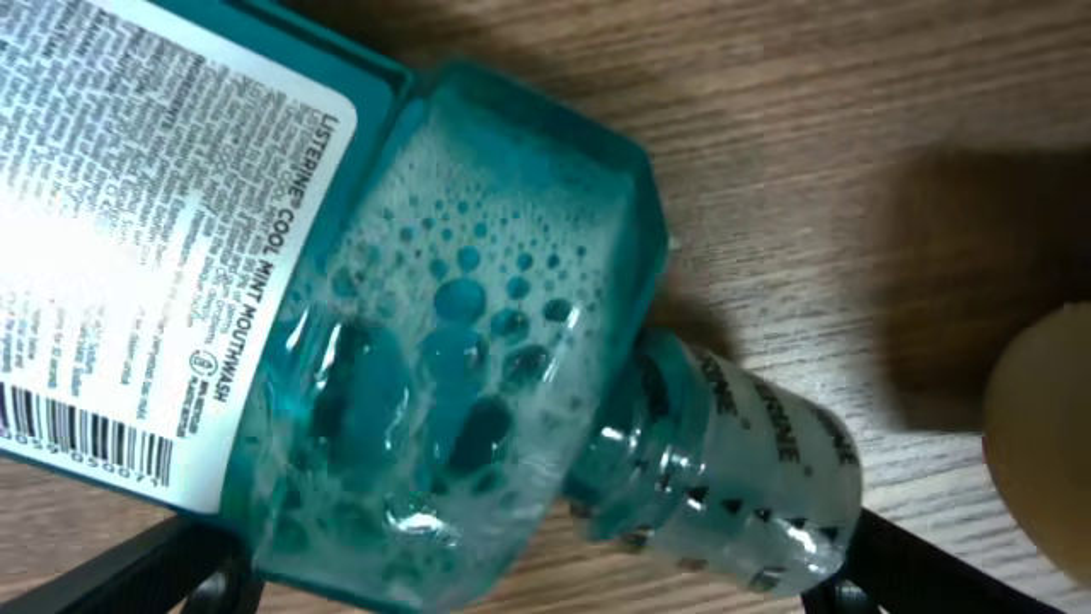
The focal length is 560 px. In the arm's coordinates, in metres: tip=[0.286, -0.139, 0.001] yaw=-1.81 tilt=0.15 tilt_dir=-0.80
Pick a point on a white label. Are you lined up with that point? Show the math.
White label: at (173, 142)
Going straight down, the gripper lands at: (534, 466)
Gap right in the picture ≈ -0.043 m
Gap up in the picture ≈ 0.061 m
Picture right, in the arm's axes = (cos(yaw), sin(yaw)) = (cos(-1.81), sin(-1.81)) = (-0.237, -0.972)
Picture up, in the arm's axes = (-sin(yaw), cos(yaw)) = (0.972, -0.237)
Move = gap right × picture right + gap up × picture up = -0.043 × (-0.237, -0.972) + 0.061 × (0.972, -0.237) = (0.069, 0.027) m
Target = tip + move = (0.286, -0.139) + (0.069, 0.027) = (0.355, -0.112) m
Length of the move = √(0.069² + 0.027²) = 0.074 m
Lined up (within 0.02 m)? 0.074 ≥ 0.02, so no
